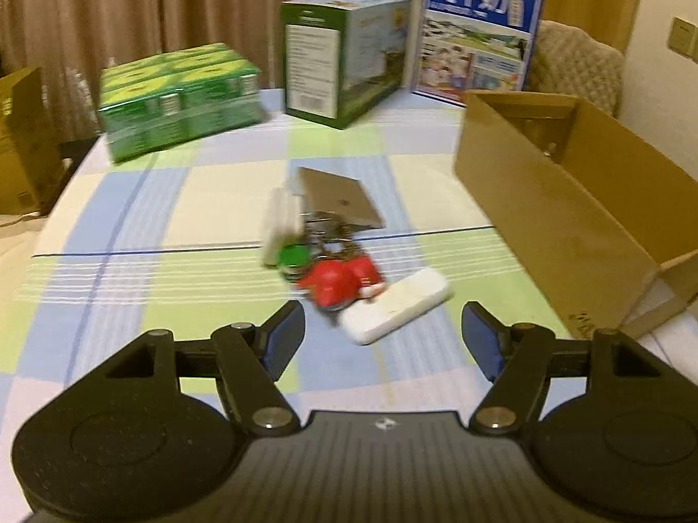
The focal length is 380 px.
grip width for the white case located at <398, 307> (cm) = 4
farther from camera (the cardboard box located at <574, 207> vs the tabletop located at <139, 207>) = tabletop
